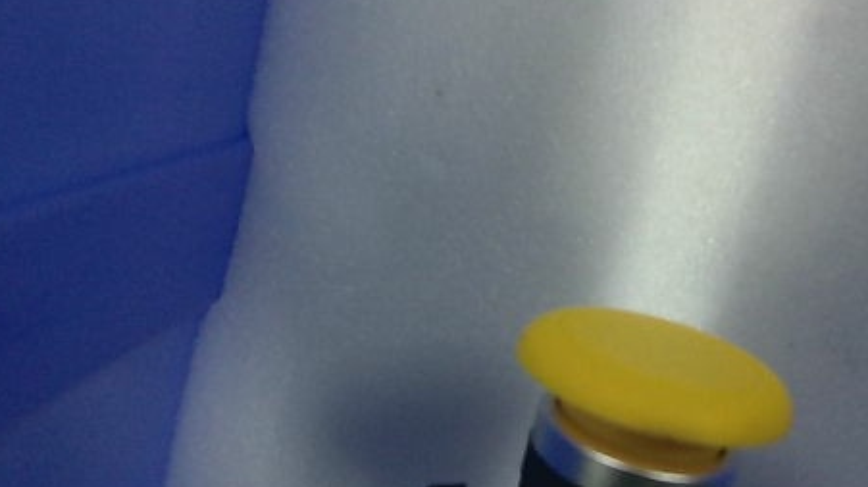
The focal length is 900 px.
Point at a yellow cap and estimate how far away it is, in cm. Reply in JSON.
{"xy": [657, 378], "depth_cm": 14.5}
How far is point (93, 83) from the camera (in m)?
0.121
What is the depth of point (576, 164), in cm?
17.0
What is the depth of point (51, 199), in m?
0.118
